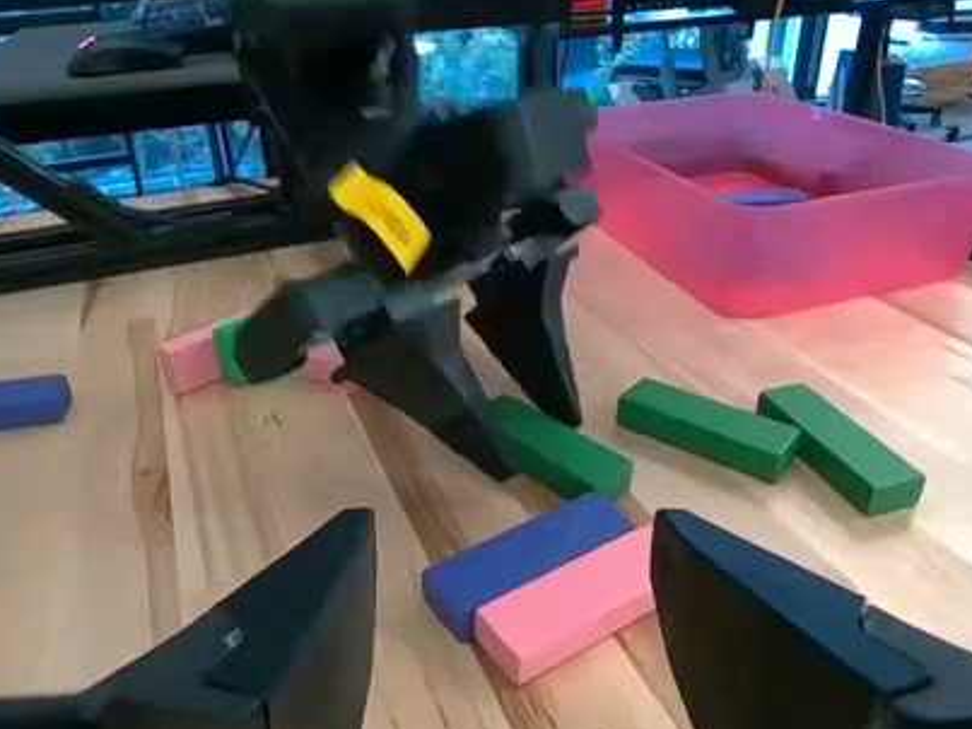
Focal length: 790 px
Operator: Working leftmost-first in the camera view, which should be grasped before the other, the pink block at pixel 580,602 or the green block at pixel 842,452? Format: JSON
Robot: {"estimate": "the pink block"}
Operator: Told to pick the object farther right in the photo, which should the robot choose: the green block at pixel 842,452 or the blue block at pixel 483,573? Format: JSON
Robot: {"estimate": "the green block"}
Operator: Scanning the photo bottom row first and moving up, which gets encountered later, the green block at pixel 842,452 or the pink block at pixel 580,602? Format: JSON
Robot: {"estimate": "the green block"}
